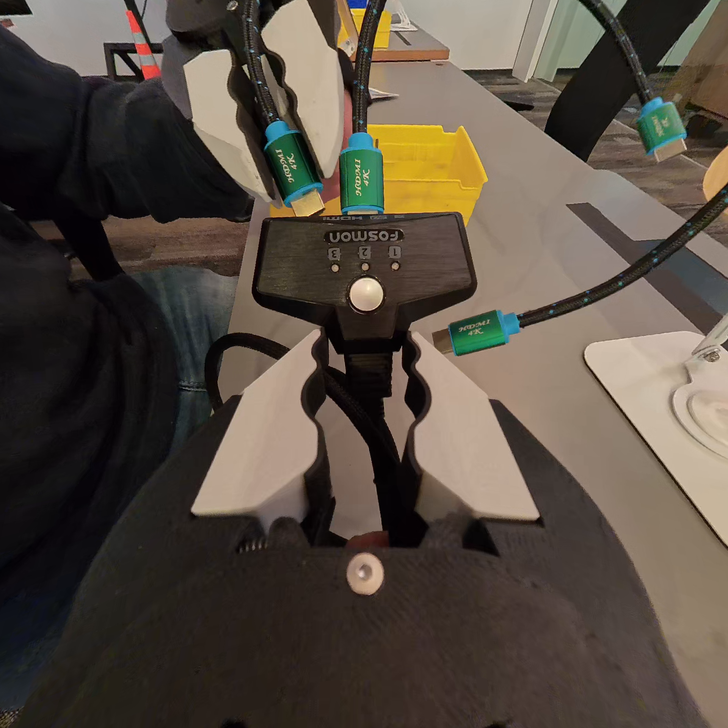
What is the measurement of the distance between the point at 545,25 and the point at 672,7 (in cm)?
442.6

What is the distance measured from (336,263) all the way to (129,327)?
322mm

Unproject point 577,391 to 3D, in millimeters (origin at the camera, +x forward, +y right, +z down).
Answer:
(321, 225, 29)

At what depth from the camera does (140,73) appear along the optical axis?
9.523 feet

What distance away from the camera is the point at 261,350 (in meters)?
0.157

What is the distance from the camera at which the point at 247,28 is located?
13.4 centimetres

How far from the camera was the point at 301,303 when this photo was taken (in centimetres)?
13.2

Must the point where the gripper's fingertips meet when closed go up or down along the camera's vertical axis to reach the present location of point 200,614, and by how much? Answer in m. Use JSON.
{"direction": "down", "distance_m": 0.052}

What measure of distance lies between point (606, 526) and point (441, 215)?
12.7cm

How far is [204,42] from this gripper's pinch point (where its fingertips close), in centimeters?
17.3

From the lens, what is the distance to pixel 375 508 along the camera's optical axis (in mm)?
251

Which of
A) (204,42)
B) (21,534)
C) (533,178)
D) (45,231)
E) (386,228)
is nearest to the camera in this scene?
(386,228)

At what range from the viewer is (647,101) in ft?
0.469

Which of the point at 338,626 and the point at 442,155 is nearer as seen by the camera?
the point at 338,626

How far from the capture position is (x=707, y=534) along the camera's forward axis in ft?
0.792

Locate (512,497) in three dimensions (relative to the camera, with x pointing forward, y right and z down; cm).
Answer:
(6.6, 3.2, 2.9)

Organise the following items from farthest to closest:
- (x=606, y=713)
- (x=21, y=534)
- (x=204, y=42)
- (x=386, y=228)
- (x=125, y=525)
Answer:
1. (x=21, y=534)
2. (x=204, y=42)
3. (x=386, y=228)
4. (x=125, y=525)
5. (x=606, y=713)

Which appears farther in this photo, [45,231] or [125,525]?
[45,231]

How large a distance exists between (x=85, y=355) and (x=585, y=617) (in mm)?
368

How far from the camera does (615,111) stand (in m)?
0.846

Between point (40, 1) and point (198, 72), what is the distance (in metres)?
5.510

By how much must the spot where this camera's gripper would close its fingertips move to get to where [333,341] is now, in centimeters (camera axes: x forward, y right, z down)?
(-0.9, -1.5, 0.4)

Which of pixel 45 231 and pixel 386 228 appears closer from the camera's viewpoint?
pixel 386 228

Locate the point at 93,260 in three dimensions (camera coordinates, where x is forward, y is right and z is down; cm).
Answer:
(49.1, -43.6, -16.7)

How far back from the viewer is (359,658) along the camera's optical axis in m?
0.041

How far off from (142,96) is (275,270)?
0.937 ft

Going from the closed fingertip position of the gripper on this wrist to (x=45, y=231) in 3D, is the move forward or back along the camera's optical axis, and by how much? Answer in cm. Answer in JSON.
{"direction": "forward", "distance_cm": 132.9}
